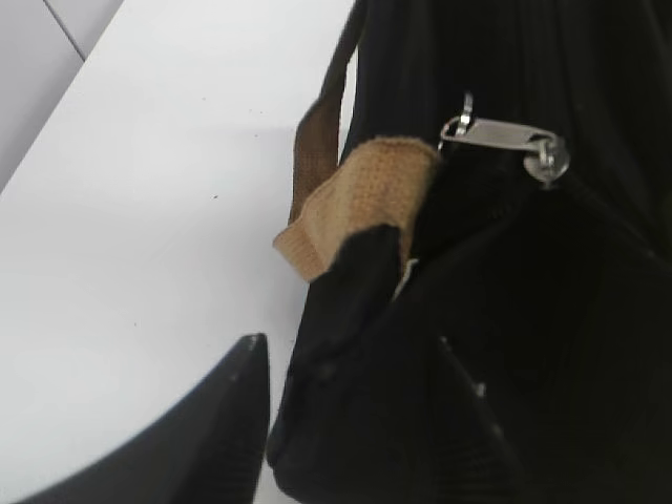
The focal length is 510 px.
Prompt: Let me know the depth of pixel 146,92. Answer in a sentence.
Response: The camera is separated from pixel 146,92 by 46.4 cm.

Prompt: Tell me the distance from the viewpoint to pixel 207,444. Answer in a sentence.
Response: The distance between the camera and pixel 207,444 comes out to 7.5 cm.

Prompt: So how far is pixel 30,250 from pixel 233,310? Answer in a sentence.
Response: The vector from pixel 30,250 to pixel 233,310 has a length of 17.0 cm.

Prompt: How much distance lies between pixel 84,329 and pixel 207,444, point to point? Answer in a sentence.
Response: In the real scene, pixel 84,329 and pixel 207,444 are separated by 31.7 cm, point to point.

Prompt: What depth would a depth sensor at the camera report for pixel 49,251? Answer in a sentence.
Response: Pixel 49,251 appears at a camera distance of 38.7 cm.

Prompt: What is the distance between the camera and pixel 84,329? Answer in a sentence.
Response: The camera sees pixel 84,329 at a depth of 35.1 cm.

